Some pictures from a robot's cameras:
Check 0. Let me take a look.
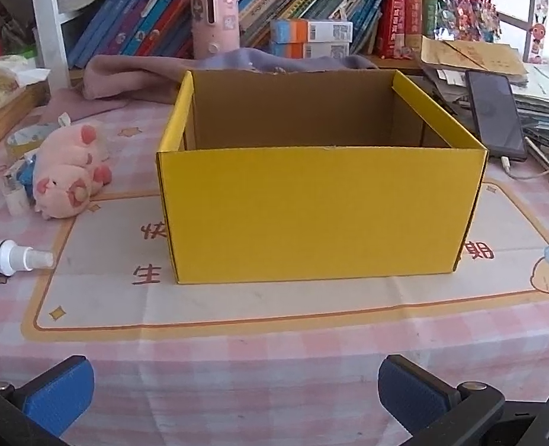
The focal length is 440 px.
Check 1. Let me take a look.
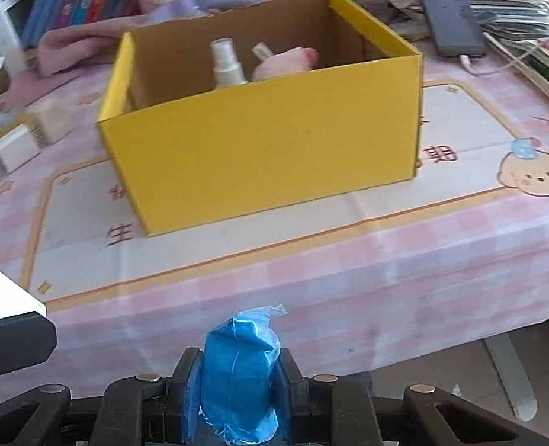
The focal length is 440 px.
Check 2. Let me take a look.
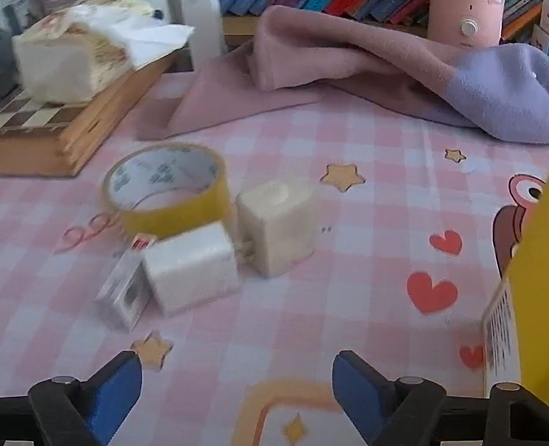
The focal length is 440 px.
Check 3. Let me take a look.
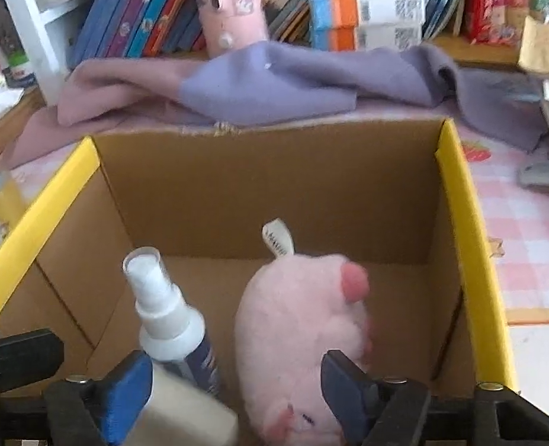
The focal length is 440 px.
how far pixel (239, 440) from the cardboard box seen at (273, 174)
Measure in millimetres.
163 mm.
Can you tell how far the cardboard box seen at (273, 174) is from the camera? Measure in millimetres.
282 mm.
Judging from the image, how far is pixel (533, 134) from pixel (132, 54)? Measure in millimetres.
587 mm.
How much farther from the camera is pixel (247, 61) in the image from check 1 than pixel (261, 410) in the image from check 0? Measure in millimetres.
169 mm.
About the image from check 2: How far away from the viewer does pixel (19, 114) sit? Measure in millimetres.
390 mm.
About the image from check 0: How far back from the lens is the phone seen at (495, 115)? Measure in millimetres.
579 mm.
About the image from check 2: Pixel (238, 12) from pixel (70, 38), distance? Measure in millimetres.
271 mm.
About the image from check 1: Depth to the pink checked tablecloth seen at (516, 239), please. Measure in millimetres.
332 mm.
